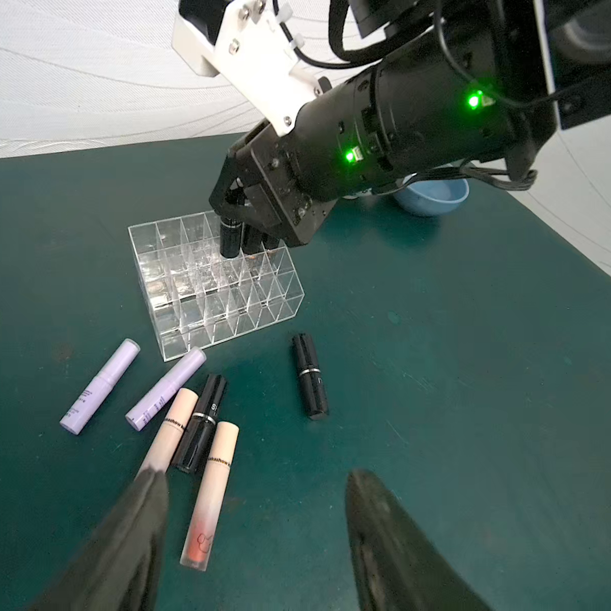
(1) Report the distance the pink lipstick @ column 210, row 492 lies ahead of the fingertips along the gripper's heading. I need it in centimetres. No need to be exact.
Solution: 10 cm
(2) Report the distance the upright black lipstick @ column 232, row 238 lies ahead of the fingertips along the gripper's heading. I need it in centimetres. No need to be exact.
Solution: 20 cm
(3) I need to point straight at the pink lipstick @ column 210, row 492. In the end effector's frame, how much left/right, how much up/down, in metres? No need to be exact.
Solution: Left by 0.03 m; down by 0.15 m
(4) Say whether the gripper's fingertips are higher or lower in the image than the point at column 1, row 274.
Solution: Lower
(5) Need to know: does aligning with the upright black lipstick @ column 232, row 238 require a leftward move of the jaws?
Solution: Yes
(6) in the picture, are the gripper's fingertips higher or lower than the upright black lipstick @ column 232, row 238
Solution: Lower
